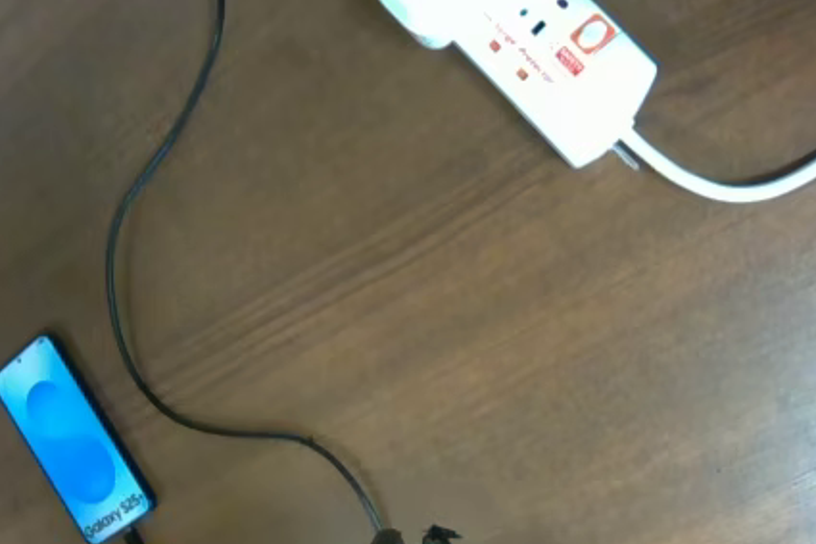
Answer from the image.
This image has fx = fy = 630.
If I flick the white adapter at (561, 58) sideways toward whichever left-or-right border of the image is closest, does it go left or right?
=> right
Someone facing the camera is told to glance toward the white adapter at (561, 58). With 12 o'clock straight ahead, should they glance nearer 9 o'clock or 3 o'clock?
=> 9 o'clock
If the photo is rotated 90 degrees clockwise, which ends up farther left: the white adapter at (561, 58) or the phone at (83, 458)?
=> the phone
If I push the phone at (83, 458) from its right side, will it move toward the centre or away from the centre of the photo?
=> away from the centre
